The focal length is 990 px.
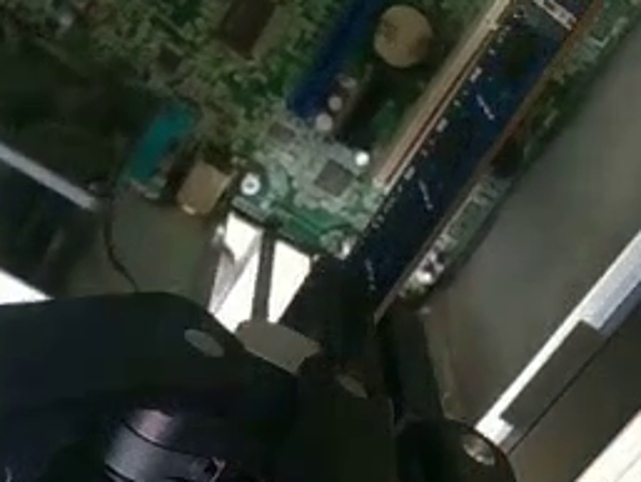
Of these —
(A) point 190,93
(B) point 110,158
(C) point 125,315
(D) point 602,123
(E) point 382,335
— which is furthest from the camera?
(A) point 190,93

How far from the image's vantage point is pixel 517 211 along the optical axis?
1.172 ft

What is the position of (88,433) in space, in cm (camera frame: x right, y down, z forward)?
(-2.3, 1.9, 9.8)

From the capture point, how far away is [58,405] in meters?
0.091

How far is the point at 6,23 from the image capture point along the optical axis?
0.295 meters

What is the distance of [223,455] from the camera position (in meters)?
0.107

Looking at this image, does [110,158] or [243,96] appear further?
[243,96]

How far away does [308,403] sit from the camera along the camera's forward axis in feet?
0.358

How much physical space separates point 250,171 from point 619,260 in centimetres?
17.9

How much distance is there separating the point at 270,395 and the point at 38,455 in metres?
0.028

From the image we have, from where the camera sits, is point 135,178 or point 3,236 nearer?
point 3,236

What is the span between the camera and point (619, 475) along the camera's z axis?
43.5 cm

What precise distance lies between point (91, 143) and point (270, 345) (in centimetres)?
14.2

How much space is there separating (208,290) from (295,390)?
7.57 inches

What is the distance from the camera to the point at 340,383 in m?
0.116

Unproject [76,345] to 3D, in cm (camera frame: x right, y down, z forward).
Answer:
(-2.5, 1.1, 10.0)

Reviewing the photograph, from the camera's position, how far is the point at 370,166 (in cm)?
36.5

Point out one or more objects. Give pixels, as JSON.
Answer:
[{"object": "ram", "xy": [452, 108]}]
